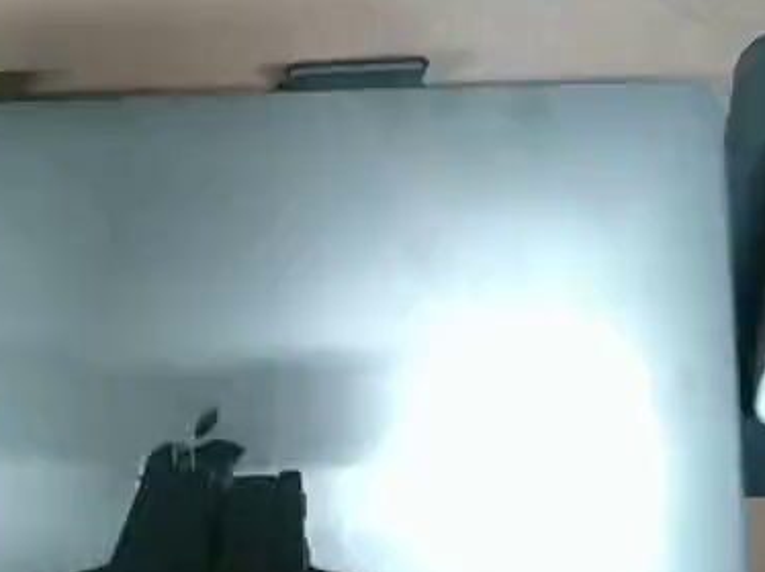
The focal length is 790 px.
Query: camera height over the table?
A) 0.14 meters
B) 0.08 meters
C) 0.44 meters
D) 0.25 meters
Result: D) 0.25 meters
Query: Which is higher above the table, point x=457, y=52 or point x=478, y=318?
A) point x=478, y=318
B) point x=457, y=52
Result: A) point x=478, y=318
